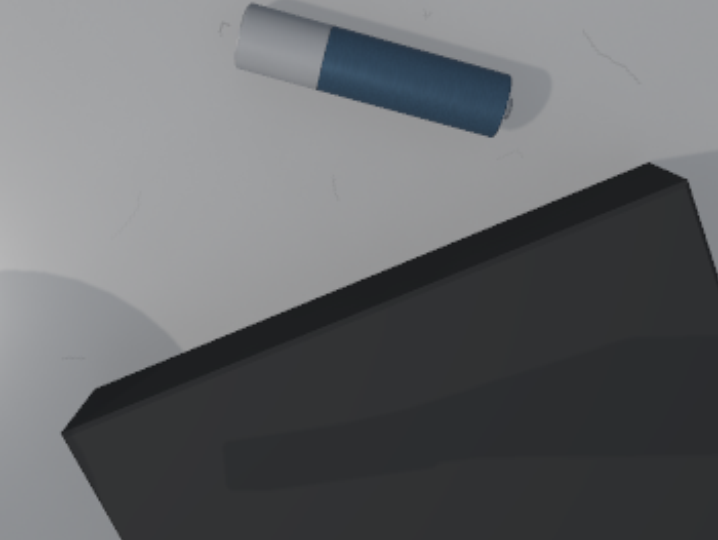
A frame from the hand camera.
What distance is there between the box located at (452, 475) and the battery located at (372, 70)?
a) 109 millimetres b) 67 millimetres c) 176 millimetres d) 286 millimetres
b)
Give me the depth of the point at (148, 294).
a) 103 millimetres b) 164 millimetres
b)
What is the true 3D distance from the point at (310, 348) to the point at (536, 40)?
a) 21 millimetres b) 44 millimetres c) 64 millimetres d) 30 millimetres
c)
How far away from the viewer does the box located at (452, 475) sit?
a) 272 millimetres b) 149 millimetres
b)
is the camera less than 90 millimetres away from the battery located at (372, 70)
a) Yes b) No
b)
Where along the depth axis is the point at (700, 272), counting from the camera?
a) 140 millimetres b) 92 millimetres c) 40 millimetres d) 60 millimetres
a)
